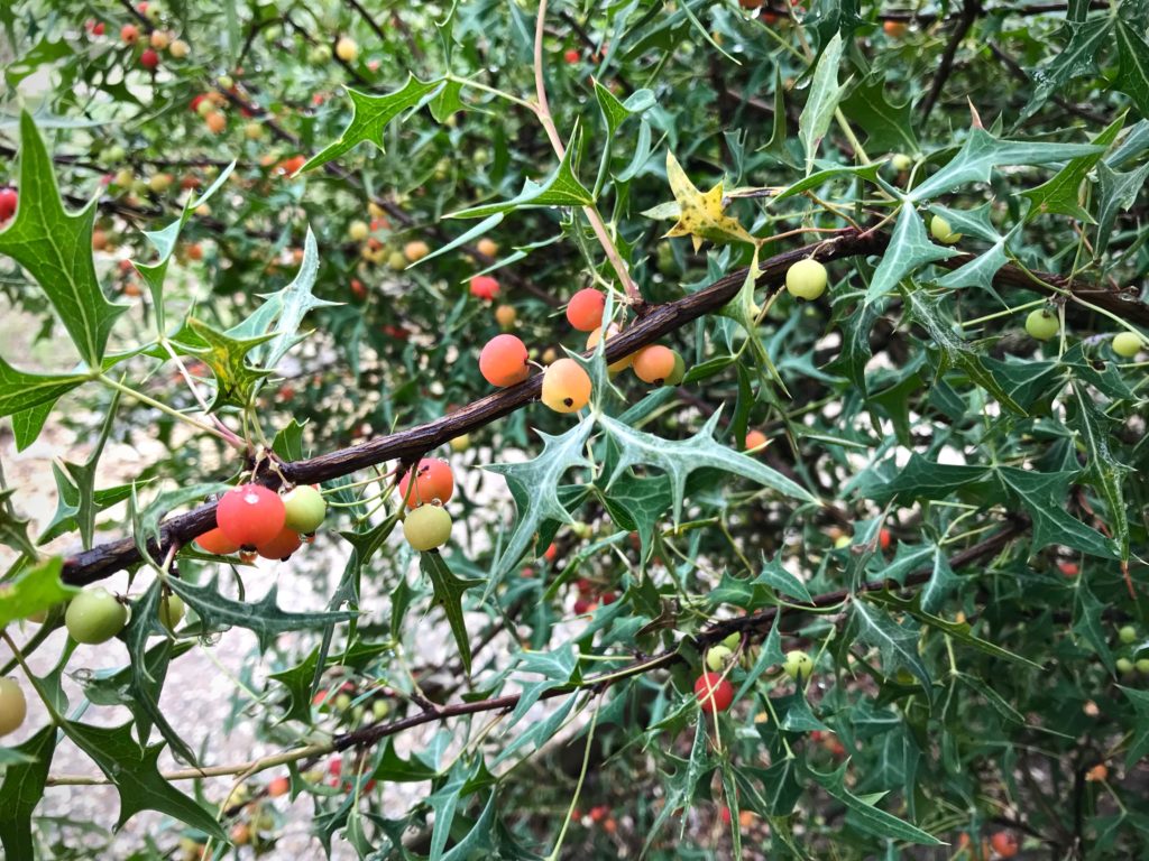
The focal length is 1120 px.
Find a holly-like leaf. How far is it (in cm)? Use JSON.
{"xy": [690, 461], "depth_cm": 16.5}
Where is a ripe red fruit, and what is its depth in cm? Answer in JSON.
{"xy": [250, 516], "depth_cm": 15.9}
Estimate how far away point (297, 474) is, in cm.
17.4
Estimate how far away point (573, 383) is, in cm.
17.6
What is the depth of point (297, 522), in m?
0.169
